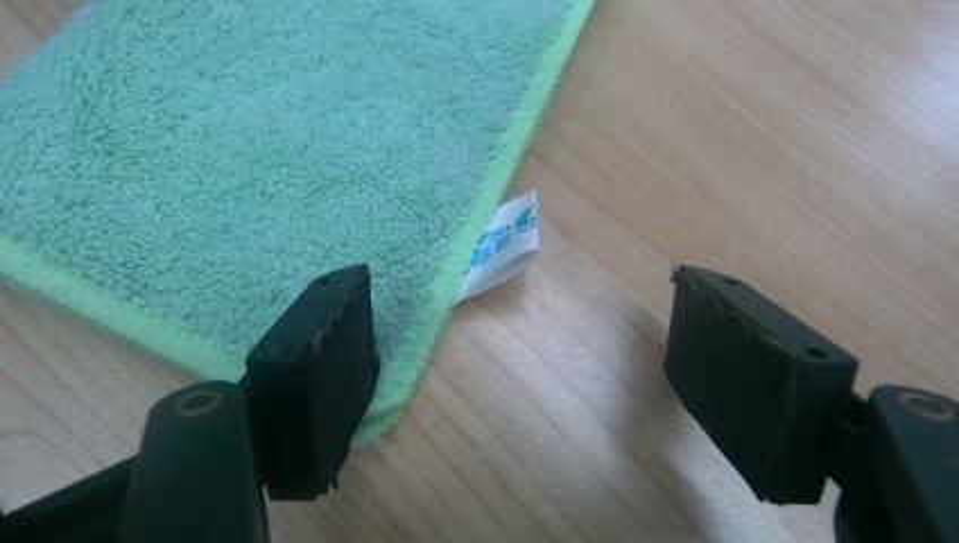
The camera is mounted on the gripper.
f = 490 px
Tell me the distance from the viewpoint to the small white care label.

approx. 4.6 inches

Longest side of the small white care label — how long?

approx. 1.0 inches

